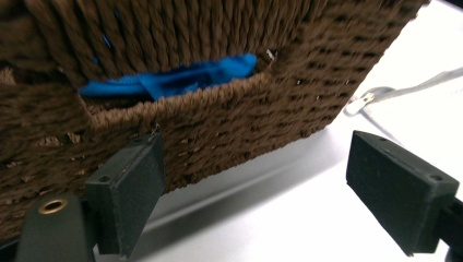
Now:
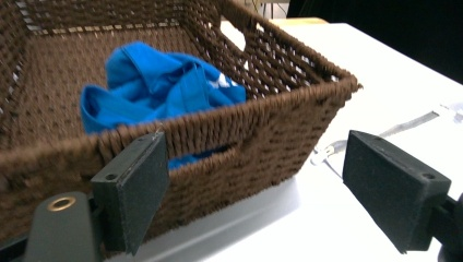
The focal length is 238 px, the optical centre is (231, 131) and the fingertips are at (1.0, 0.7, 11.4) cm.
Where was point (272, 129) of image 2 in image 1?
[321, 38]
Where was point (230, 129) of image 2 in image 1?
[269, 17]
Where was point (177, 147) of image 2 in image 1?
[184, 43]
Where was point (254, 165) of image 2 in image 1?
[286, 102]
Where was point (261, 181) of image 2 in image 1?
[290, 129]
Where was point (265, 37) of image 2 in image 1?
out of view
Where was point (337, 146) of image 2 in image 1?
[378, 93]
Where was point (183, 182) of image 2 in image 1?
[192, 117]
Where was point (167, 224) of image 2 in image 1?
[171, 179]
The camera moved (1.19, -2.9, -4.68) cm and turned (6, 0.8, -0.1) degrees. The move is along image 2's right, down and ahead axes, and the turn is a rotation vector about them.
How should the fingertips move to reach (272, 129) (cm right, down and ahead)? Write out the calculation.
In image 1: (321, 38)
Lens distortion: small
Corrected for the turn = (321, 38) rotated by (-6, -0.8, 0.1) degrees = (314, 66)
Shift in y = 66 - 129 = -63 px
Pixels from centre = 66 - 131 = -65 px
Depth = (focal length * move down - pixels from centre * move ahead) / shift = (238 * (-2.9) - (-65) * (-4.68)) / (-63) = (-690.2 - 304.2) / (-63) = -994.4 / (-63) = 15.8 cm
Right of the camera = (x - centre x) * depth / focal length = (272 - 231) * 15.8 / 238 = 2.7 cm
Down from the camera = (y - centre y) * depth / focal length = (129 - 131) * 15.8 / 238 = -0.1 cm
From the fingertips = (right, down, depth) - fingertips = (2.7, -0.1, 15.8) - (1.0, 0.7, 11.4) = (1.7, -0.8, 4.4) cm
Between the fingers? no
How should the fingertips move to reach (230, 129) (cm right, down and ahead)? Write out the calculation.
In image 1: (269, 17)
Lens distortion: small
Corrected for the turn = (269, 17) rotated by (-6, -0.8, 0.1) degrees = (264, 47)
Shift in y = 47 - 129 = -82 px
Pixels from centre = 47 - 131 = -84 px
Depth = (focal length * move down - pixels from centre * move ahead) / shift = (238 * (-2.9) - (-84) * (-4.68)) / (-82) = (-690.2 - 393.12) / (-82) = -1083.32 / (-82) = 13.2 cm
Right of the camera = (x - centre x) * depth / focal length = (230 - 231) * 13.2 / 238 = -0.1 cm
Down from the camera = (y - centre y) * depth / focal length = (129 - 131) * 13.2 / 238 = -0.1 cm
From the fingertips = (right, down, depth) - fingertips = (-0.1, -0.1, 13.2) - (1.0, 0.7, 11.4) = (-1.1, -0.8, 1.8) cm
Between the fingers? no
